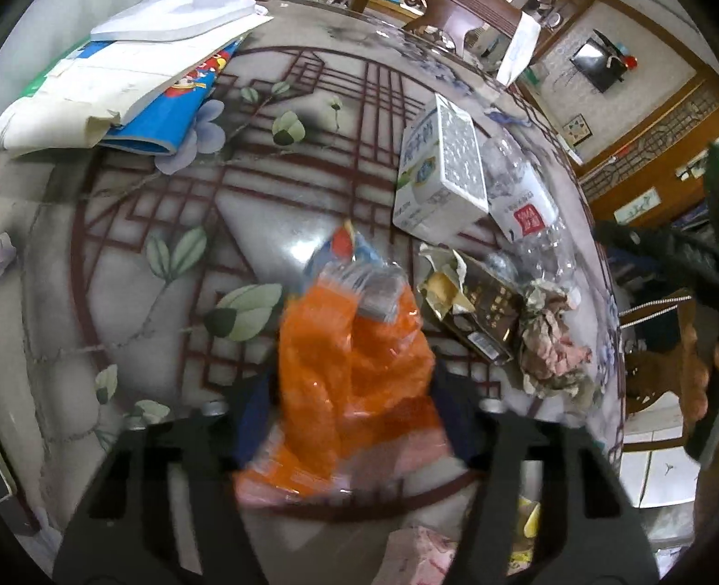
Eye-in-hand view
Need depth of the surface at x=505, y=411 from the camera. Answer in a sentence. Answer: From the look of it, the surface at x=505, y=411 is 7.3 centimeters from the camera.
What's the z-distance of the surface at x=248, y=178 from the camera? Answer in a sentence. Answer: The surface at x=248, y=178 has a depth from the camera of 15.4 centimeters.
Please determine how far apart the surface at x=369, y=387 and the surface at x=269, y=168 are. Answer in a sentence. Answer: From the surface at x=369, y=387 to the surface at x=269, y=168 it is 14.3 centimeters.
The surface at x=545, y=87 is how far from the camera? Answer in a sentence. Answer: Relative to the camera, the surface at x=545, y=87 sits at a depth of 213.5 centimeters.
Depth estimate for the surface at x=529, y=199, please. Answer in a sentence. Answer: The surface at x=529, y=199 lies at roughly 18.5 centimeters from the camera.
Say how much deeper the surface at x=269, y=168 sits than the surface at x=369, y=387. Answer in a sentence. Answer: The depth of the surface at x=269, y=168 minus the depth of the surface at x=369, y=387 comes out to 6.4 centimeters.
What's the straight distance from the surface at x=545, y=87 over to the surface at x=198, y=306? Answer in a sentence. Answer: The surface at x=545, y=87 and the surface at x=198, y=306 sit about 389.4 centimeters from each other.
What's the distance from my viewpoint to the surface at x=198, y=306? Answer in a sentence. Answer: Looking through the camera, the surface at x=198, y=306 is about 12.4 centimeters away.
